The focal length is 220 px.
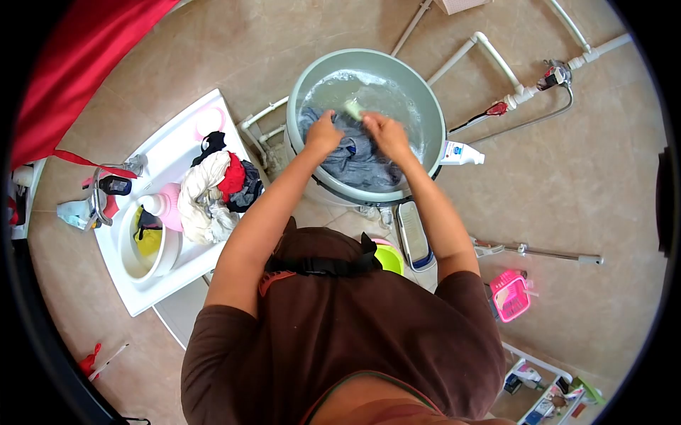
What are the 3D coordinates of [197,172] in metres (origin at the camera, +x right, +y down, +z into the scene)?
(-0.379, -0.074, 0.481)

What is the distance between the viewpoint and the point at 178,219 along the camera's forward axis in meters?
0.50

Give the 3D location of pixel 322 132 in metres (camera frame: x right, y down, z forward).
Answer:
(-0.036, -0.132, 0.406)

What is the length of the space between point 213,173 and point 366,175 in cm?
41.1

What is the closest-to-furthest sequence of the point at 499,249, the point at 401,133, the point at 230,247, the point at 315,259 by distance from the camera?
the point at 230,247 → the point at 315,259 → the point at 401,133 → the point at 499,249

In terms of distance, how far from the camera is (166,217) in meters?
0.49

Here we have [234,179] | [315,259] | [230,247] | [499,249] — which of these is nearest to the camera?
[230,247]

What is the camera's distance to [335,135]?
0.42 meters

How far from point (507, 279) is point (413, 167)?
37.85 inches

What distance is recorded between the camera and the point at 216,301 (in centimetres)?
23.5

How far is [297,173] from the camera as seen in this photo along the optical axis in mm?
370

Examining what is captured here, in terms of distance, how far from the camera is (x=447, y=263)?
1.227ft

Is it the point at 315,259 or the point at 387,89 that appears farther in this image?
the point at 387,89

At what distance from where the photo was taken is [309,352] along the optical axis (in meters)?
0.19

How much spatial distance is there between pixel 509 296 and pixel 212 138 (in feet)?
5.11

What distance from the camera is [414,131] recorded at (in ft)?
1.93

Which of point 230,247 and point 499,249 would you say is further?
point 499,249

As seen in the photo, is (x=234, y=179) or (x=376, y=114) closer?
(x=376, y=114)

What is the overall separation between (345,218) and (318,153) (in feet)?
3.54

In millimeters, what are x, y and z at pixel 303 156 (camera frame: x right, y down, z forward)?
(-66, -79, 380)

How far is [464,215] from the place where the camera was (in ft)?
3.80

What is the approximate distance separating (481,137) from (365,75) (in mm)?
578

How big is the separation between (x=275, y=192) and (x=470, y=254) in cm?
37.1
